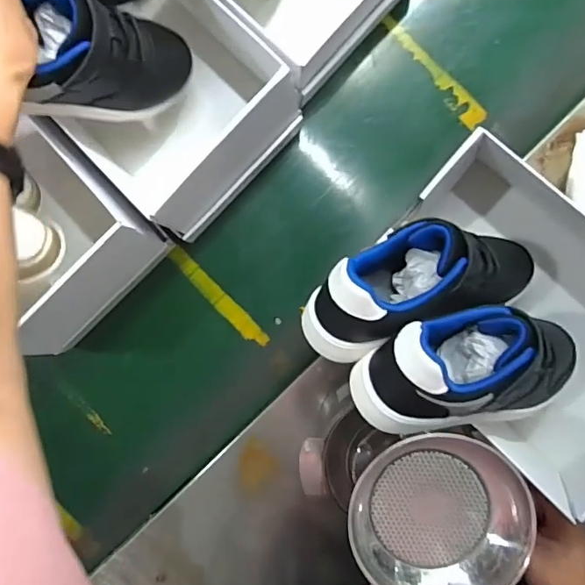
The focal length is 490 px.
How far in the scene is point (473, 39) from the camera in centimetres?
58.9

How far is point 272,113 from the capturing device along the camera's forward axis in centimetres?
47.3

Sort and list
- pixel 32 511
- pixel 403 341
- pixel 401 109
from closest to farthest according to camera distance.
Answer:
1. pixel 32 511
2. pixel 403 341
3. pixel 401 109

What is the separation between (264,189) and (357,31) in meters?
0.189

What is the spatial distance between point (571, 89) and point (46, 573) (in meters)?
0.685

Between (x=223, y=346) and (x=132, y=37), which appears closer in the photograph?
(x=132, y=37)

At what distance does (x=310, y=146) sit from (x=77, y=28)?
0.944 feet

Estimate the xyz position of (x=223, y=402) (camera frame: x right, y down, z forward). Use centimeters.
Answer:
(-8.7, 13.7, 60.5)

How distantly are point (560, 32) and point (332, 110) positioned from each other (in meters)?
0.283

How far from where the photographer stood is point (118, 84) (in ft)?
1.423

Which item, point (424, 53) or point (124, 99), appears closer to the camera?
point (124, 99)

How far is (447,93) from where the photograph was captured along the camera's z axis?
592mm

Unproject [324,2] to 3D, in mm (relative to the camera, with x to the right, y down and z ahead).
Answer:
(35, -327, 582)

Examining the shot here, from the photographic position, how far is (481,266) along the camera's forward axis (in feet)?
1.376

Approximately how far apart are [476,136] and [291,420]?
394 mm

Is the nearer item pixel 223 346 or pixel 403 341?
pixel 403 341

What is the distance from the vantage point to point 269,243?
0.591 metres

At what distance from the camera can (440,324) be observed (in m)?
0.388

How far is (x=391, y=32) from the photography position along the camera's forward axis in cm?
60.0

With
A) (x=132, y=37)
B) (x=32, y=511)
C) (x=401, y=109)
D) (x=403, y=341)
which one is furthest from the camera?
(x=401, y=109)

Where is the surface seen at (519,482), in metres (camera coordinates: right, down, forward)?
(0.160, 0.136, 0.359)

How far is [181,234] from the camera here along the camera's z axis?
543mm

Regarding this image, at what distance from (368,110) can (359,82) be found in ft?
0.118
